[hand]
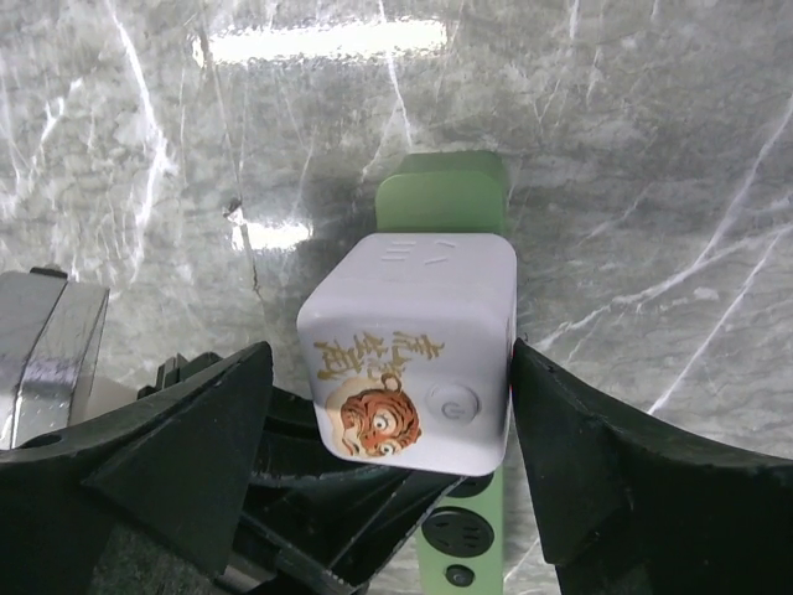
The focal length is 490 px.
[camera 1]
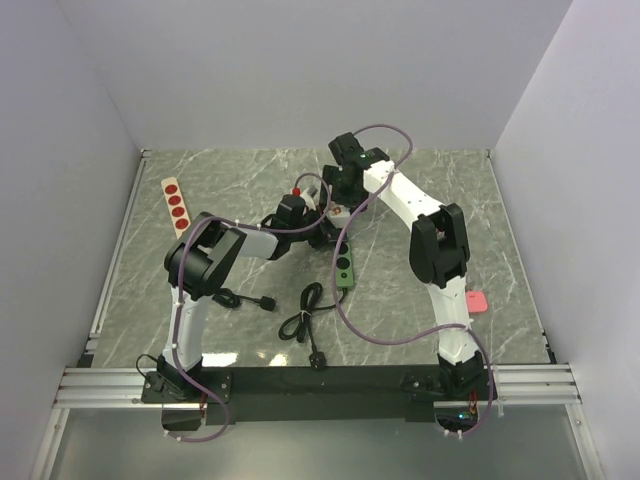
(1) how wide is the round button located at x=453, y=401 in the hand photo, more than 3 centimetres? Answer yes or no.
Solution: No.
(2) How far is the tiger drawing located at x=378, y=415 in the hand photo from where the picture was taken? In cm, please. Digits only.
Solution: 13.8
